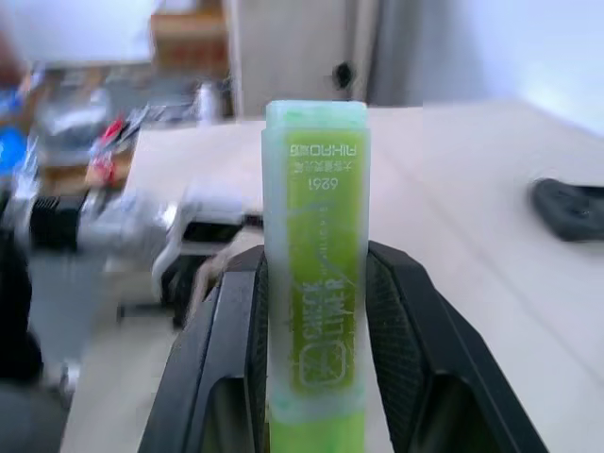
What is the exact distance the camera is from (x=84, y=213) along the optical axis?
31.9 centimetres

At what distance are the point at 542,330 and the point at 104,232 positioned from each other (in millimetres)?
388

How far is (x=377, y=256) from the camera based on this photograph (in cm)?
8.7

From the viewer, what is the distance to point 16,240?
30.8cm

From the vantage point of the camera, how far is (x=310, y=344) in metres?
0.092

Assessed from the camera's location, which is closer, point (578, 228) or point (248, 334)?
point (248, 334)

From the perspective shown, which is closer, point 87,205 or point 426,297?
point 426,297

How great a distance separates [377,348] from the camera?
8.2 centimetres

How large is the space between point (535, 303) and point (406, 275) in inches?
13.28

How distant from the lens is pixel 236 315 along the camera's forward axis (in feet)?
0.217

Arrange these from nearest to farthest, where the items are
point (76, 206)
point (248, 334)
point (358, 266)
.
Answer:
point (248, 334)
point (358, 266)
point (76, 206)

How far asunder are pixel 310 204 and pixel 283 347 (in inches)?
1.43

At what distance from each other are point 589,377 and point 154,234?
373mm

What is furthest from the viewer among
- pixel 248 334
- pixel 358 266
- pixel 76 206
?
pixel 76 206

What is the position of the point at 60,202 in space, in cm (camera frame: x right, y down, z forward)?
(-20.1, -2.1, 31.6)

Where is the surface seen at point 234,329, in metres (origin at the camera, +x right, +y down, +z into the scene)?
(-0.011, 0.018, 0.064)

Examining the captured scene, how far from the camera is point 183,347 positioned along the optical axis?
6.3cm

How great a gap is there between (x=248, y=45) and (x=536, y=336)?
3.247ft

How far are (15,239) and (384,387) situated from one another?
0.343 meters

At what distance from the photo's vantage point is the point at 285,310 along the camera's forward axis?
0.297ft

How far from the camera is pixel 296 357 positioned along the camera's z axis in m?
0.092

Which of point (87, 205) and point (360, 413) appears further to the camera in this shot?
point (87, 205)

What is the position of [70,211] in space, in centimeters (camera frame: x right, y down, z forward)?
(-19.3, -1.3, 31.6)
